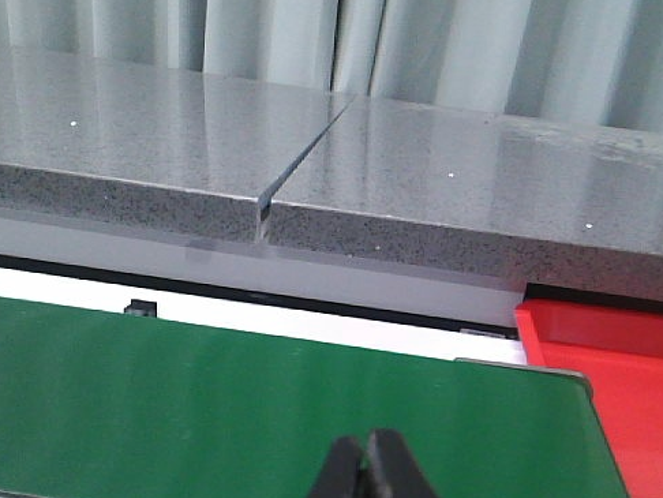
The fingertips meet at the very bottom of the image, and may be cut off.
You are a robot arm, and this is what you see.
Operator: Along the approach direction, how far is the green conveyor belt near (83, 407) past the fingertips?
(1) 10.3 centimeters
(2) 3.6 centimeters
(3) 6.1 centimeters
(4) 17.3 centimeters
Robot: (4)
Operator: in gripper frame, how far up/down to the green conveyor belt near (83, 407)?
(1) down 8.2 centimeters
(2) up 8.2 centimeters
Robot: (1)
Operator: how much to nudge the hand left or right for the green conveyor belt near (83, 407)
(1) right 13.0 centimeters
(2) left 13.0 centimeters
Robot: (2)
